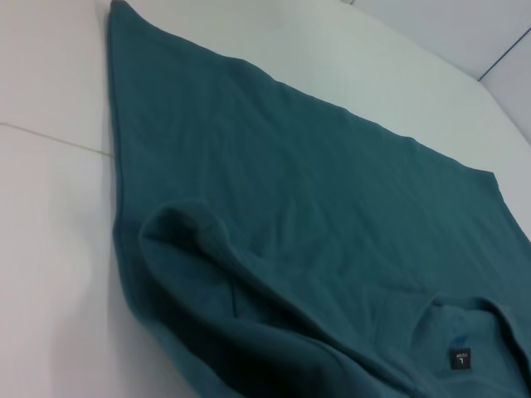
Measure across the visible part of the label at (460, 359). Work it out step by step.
Physical size ≈ 1.7 cm
Opposite edges: (460, 348), (460, 370)
Size in pixels = 370 - 348 = 22 px
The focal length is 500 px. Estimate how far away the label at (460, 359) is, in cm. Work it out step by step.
Distance from the camera = focal length × physical size / size in pixels = 500 × 1.7 / 22 = 38.6 cm
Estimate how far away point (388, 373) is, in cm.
31.4
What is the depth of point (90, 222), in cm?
26.9
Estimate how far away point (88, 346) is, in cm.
22.5
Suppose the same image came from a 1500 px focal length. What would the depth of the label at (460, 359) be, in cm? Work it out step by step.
Distance from the camera = focal length × physical size / size in pixels = 1500 × 1.7 / 22 = 115.9 cm
